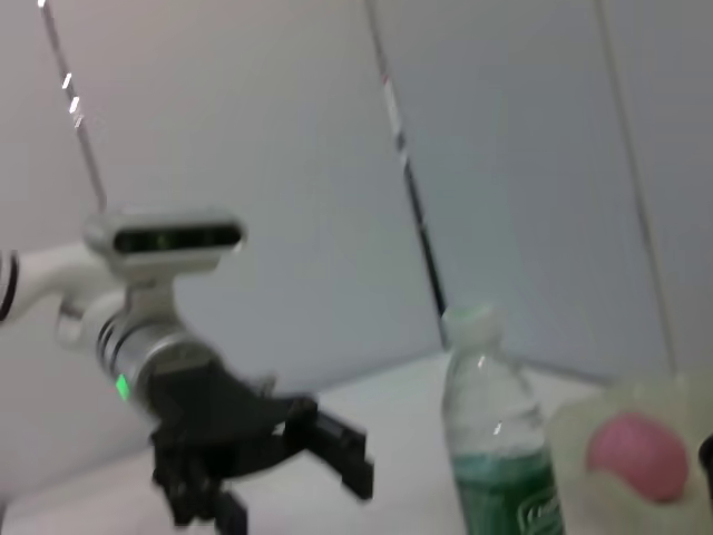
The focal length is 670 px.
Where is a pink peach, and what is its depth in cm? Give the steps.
Pixel: (635, 451)
Opposite edges: (627, 482), (660, 423)
Span in the image = √((660 − 627)² + (482 − 423)²) = 68 px
True span ≈ 4.7 cm
Distance from the camera = focal length × true span ÷ span in the image = 670 × 4.7 ÷ 68 = 46.3 cm
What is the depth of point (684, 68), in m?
0.53
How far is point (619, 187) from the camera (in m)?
0.62
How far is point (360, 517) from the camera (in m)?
0.54
